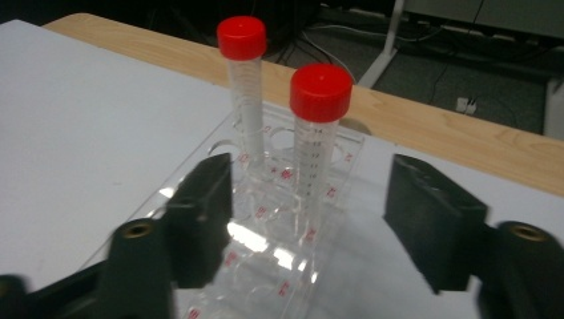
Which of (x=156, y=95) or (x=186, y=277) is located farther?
(x=156, y=95)

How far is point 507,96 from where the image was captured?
1.273 meters

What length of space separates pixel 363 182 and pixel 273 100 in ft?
0.501

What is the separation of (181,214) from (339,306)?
0.135 meters

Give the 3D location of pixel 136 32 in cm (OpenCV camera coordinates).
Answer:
(-23.3, -20.3, 46.2)

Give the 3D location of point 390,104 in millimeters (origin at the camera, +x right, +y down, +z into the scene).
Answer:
(121, -61, 320)

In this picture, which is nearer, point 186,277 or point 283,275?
point 186,277

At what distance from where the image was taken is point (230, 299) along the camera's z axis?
0.532ft

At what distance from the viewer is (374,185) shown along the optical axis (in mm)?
223

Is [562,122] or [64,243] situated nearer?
[64,243]

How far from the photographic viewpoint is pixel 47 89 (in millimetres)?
325

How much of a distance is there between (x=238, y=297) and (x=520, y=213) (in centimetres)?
20.1

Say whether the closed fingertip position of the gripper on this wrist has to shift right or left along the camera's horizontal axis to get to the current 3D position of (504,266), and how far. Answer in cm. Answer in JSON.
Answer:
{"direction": "right", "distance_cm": 3.5}

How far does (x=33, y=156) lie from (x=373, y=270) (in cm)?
29.5

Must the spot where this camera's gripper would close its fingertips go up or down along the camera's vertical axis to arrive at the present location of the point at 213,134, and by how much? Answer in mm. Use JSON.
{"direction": "up", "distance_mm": 29}

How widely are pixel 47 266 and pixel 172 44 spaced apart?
34.3 centimetres

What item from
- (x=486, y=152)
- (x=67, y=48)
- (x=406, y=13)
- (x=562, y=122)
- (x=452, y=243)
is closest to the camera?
(x=452, y=243)

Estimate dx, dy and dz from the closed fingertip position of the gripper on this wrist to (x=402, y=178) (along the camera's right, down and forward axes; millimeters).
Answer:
(28, -1, -25)

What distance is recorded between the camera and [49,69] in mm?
352

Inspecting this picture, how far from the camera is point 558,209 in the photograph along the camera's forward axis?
0.669 feet

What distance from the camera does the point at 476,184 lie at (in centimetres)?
22.1

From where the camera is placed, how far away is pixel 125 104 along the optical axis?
0.301 meters

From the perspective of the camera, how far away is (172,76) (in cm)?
33.3

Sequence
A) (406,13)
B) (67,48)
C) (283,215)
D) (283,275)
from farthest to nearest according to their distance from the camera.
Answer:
(406,13)
(67,48)
(283,215)
(283,275)

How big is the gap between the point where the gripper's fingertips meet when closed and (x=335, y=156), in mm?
137

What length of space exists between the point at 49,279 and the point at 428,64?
167.2 centimetres

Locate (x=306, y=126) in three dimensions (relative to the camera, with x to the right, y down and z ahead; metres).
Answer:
(0.009, -0.011, 0.102)
